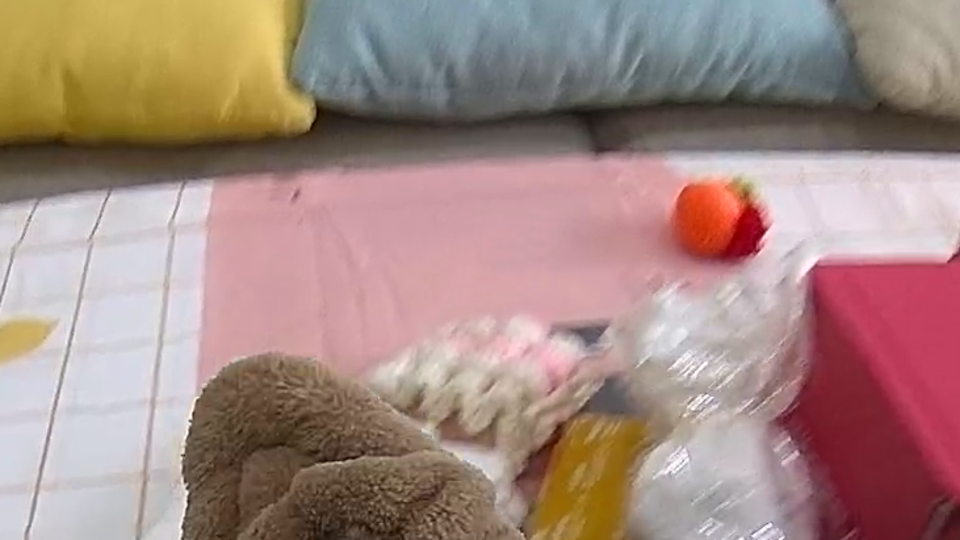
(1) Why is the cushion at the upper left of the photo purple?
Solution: The cushion at the upper left is not purple; it is yellow.
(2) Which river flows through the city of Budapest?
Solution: The Danube flows through Budapest.
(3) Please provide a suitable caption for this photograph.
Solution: An assortment of soft and colorful objects rests on a patterned surface in front of a row of cushions.
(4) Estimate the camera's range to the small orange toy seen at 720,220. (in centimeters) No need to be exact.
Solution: roughly 51 centimeters
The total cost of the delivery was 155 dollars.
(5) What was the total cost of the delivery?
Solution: 155 dollars
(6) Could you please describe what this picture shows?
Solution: The picture shows a fuzzy brown item, a knitted or crocheted cream and pink item, shiny clear wrapping, a red box-like object and a small orange and red object on a pink and white surface, with cushions behind them.
